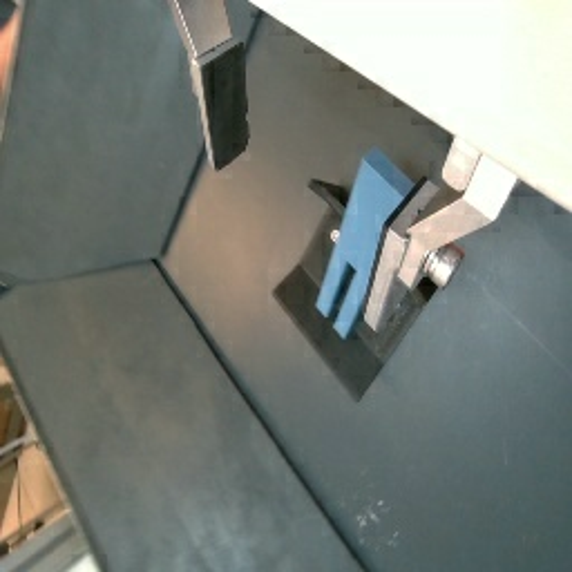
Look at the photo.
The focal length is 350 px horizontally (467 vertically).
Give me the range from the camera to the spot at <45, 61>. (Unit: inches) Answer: 14.8
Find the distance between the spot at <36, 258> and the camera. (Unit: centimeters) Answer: 47.4
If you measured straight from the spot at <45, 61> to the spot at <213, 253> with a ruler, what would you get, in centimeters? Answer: 24.0
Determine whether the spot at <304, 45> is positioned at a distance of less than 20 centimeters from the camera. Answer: No
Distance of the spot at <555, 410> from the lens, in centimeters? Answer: 28.6
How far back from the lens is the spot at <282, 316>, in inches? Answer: 16.0
